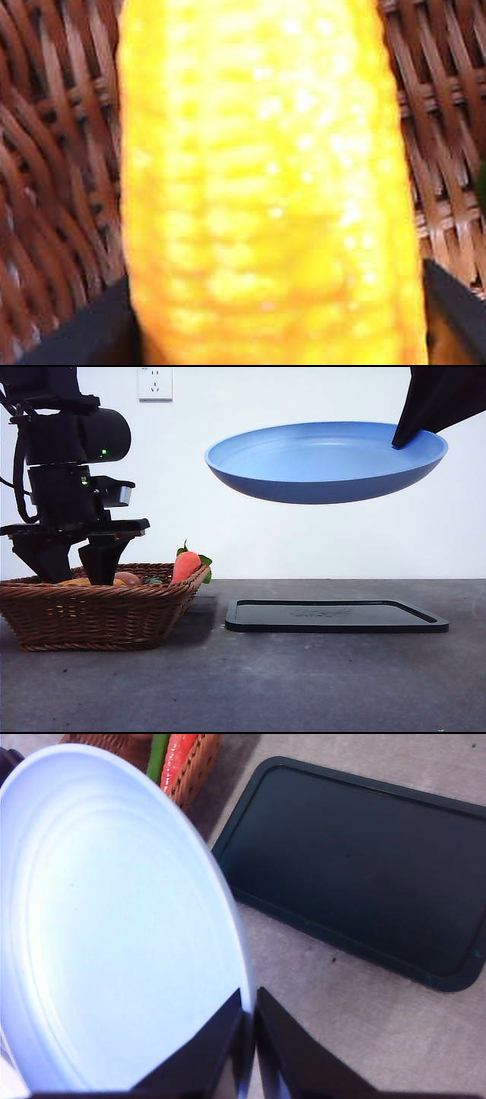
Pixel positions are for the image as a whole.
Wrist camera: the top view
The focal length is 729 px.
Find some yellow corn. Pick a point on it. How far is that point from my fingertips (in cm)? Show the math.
Where the fingertips would meet: at (293, 284), depth ≈ 12.3 cm
Yellow corn: at (261, 174), depth ≈ 8.9 cm
Forward = object depth − fingertip depth = 8.9 − 12.3 = -3.4 cm
Right of the fingertips ≈ -0.4 cm
Down from the fingertips ≈ -2.2 cm
Total distance = √(forward² + right² + down²) = √((-3.4)² + (-0.4)² + (-2.2)²) = 4.1 cm
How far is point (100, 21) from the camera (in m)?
0.149
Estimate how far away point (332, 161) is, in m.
0.091
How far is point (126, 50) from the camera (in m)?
0.097
